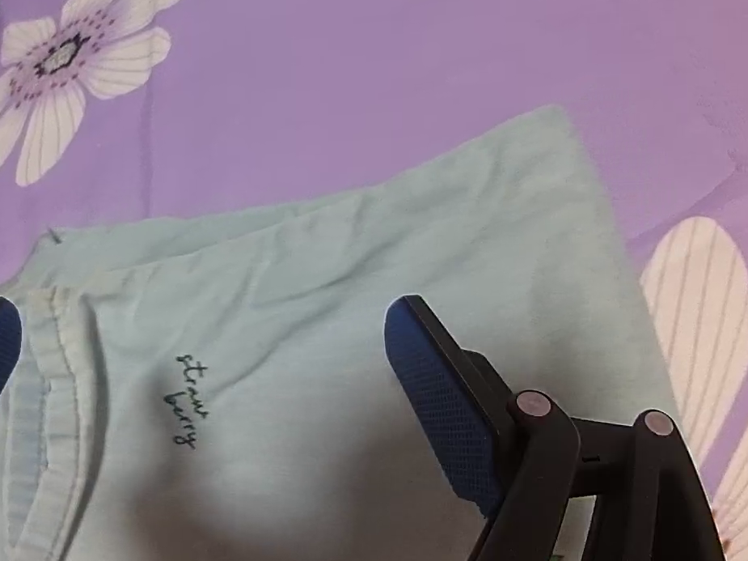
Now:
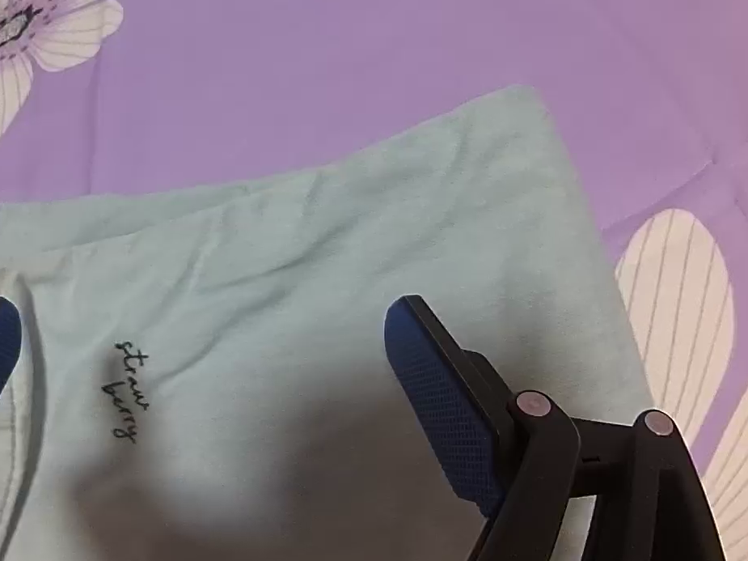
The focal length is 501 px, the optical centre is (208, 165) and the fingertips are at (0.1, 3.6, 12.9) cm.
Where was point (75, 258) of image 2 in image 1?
[138, 277]
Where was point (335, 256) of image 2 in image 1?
[382, 270]
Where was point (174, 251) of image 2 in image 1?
[232, 269]
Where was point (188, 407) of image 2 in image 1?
[245, 414]
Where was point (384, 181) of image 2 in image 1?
[427, 200]
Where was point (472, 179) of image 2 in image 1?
[506, 196]
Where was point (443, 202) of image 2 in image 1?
[480, 219]
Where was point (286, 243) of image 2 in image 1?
[336, 259]
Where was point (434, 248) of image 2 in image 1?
[472, 262]
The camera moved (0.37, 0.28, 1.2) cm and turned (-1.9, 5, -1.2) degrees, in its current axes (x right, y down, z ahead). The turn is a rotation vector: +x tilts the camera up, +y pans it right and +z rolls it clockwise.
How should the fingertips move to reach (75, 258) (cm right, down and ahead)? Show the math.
Same point in image 1: (138, 277)
Lens distortion: too large to triangulate
Depth: about 17.4 cm
Right of the camera: about -4.8 cm
Down from the camera: about 3.4 cm
Offset = (right, down, depth) - fingertips = (-4.8, 3.4, 17.4) - (0.1, 3.6, 12.9) = (-4.9, -0.2, 4.5) cm
Would closing now pinch that exact spot? no
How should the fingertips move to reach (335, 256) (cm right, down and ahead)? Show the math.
Same point in image 1: (382, 270)
Lens distortion: small
Corrected for the turn = (382, 270) rotated by (1.9, -5, 1.2) degrees = (331, 253)
Parallax in x = 331 - 335 = -4 px, too small to triangulate
Depth: about 14.8 cm
Right of the camera: about 3.9 cm
Down from the camera: about 2.8 cm
Offset = (right, down, depth) - fingertips = (3.9, 2.8, 14.8) - (0.1, 3.6, 12.9) = (3.8, -0.8, 1.9) cm
Would closing now pinch that exact spot? no
